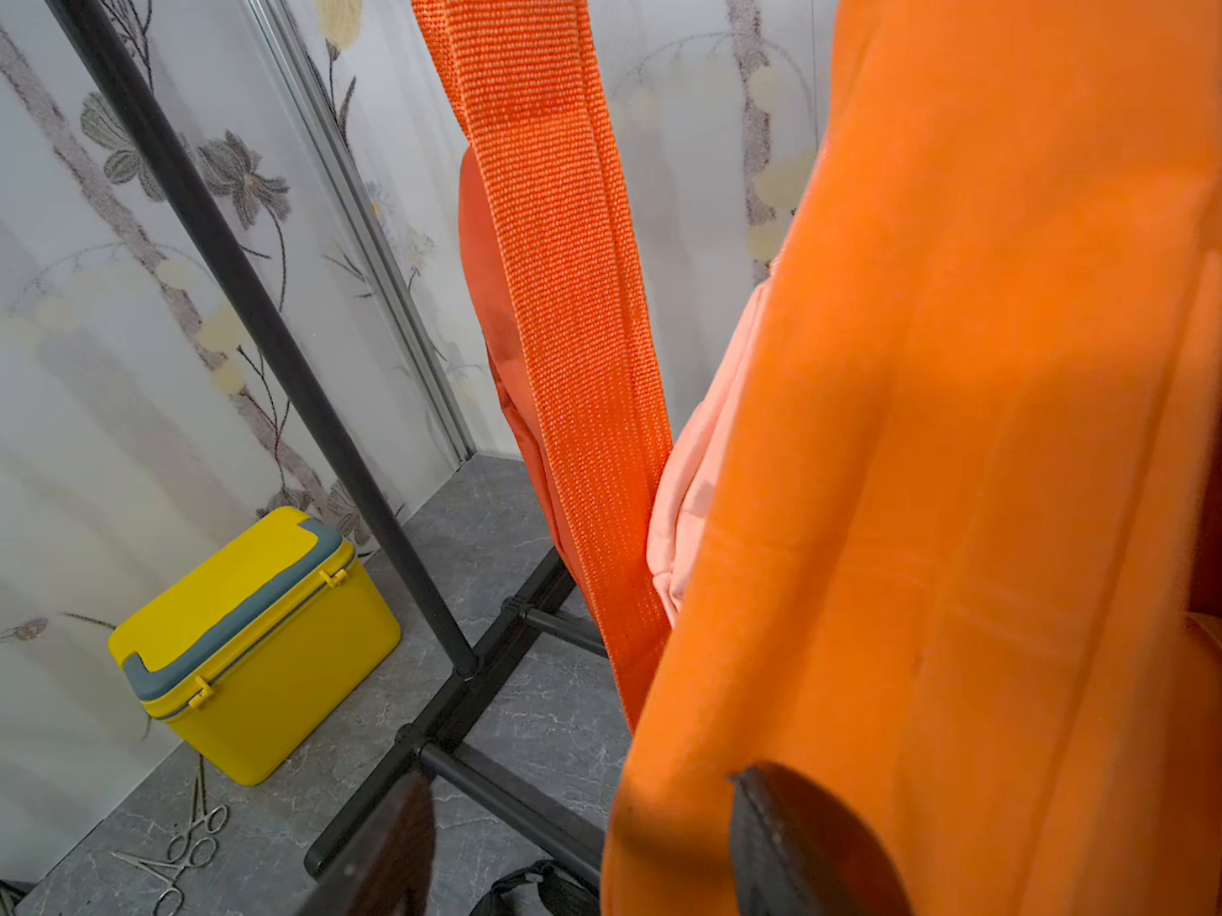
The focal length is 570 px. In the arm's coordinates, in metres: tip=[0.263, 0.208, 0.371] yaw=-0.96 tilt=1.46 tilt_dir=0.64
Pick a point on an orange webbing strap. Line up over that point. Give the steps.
Orange webbing strap: at (516, 65)
Where the gripper would land: (593, 853)
Offset right in the picture ≈ 0.016 m (measured in the arm's xy plane; from this camera angle, the point appears left of the landing spot)
Offset up in the picture ≈ 0.106 m
Picture right, in the arm's axes = (cos(yaw), sin(yaw)) = (cos(-0.96), sin(-0.96)) = (0.574, -0.819)
Picture up, in the arm's axes = (-sin(yaw), cos(yaw)) = (0.819, 0.574)
Move = offset right × picture right + offset up × picture up = 0.016 × (0.574, -0.819) + 0.106 × (0.819, 0.574) = (0.096, 0.048) m
Target = tip + move = (0.263, 0.208) + (0.096, 0.048) = (0.359, 0.256) m
Length of the move = √(0.096² + 0.048²) = 0.107 m
Lined up already (within 0.02 m)? 0.107 ≥ 0.02, so no
